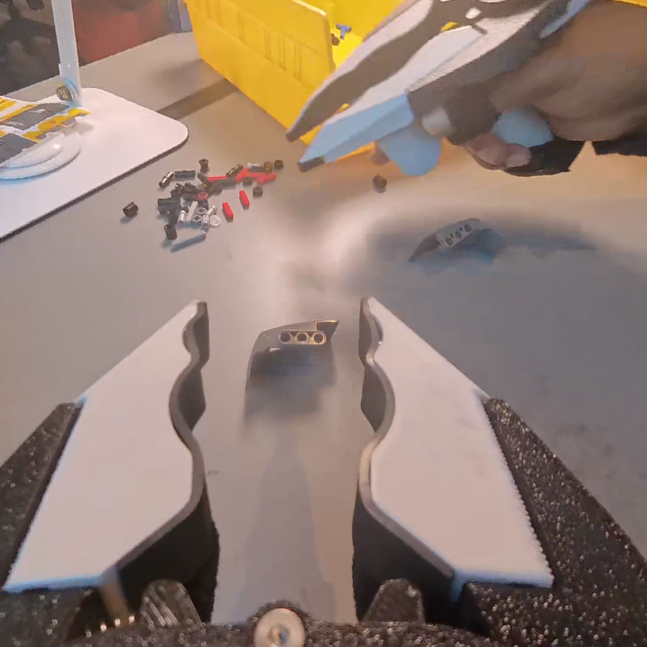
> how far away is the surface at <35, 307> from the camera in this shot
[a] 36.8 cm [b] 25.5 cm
b
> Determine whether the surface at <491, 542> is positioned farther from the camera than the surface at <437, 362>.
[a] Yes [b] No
b
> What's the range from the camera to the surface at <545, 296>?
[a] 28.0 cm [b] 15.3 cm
a
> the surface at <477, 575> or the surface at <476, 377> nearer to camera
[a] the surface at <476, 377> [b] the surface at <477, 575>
b
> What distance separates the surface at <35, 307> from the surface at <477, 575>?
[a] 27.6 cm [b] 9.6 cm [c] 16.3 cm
a
